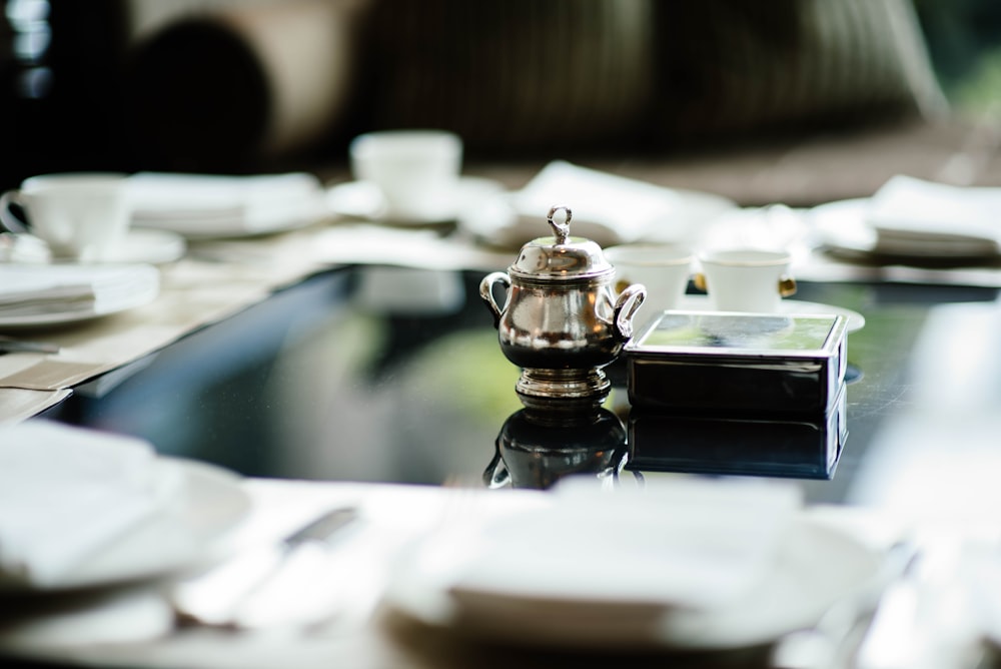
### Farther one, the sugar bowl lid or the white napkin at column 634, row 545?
sugar bowl lid

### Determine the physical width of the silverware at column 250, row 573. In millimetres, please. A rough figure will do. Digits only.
19

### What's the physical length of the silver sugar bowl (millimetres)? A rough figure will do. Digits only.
131

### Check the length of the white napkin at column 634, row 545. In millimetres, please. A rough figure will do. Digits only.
157

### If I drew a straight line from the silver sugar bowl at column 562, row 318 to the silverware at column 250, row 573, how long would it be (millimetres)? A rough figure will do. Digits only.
348

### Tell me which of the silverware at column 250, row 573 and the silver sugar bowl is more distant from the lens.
silver sugar bowl

